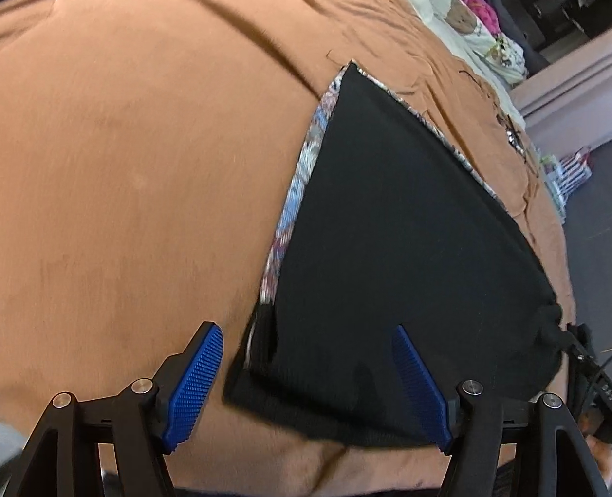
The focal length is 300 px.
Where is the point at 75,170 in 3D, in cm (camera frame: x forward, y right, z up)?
(11.0, -11.3, 3.7)

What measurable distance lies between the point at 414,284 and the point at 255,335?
11.6 centimetres

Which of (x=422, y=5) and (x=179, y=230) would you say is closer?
(x=179, y=230)

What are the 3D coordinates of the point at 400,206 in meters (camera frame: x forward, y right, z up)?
(0.215, 0.071, 0.031)

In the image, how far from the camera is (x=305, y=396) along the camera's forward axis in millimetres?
128

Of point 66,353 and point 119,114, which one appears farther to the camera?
point 119,114

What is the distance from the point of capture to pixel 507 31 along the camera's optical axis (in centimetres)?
105.3

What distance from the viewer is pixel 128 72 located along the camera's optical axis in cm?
14.1

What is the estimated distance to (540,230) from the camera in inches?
22.01

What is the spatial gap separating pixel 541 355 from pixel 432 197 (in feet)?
0.811

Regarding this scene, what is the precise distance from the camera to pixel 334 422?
133mm

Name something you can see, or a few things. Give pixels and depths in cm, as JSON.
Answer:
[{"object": "patterned strip", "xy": [297, 186], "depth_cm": 17.7}]

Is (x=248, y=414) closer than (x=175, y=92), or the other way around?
(x=248, y=414)

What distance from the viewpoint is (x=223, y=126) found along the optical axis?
6.57 inches

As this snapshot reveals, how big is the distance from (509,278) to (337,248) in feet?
0.746

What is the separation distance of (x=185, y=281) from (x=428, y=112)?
0.407m

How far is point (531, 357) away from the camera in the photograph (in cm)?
24.6

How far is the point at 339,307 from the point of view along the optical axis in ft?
0.512
